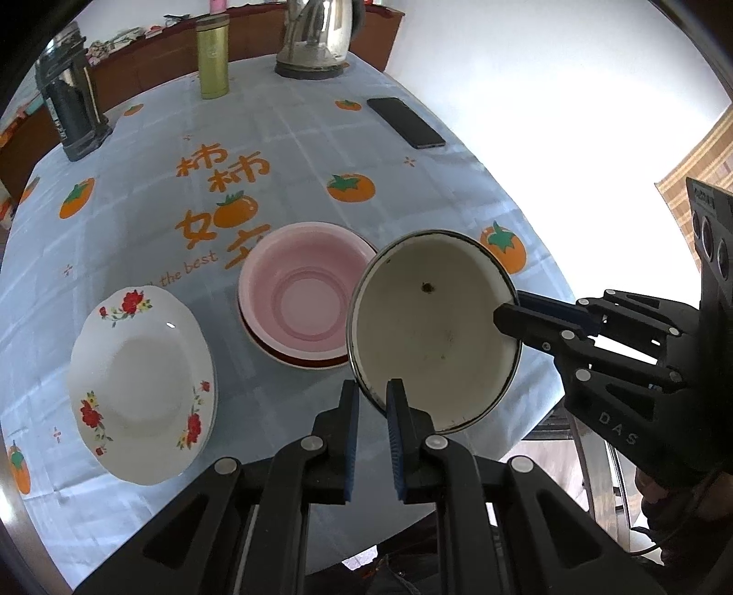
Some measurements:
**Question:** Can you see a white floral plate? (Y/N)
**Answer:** Y

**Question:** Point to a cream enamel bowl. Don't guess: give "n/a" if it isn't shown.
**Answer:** x=435, y=330

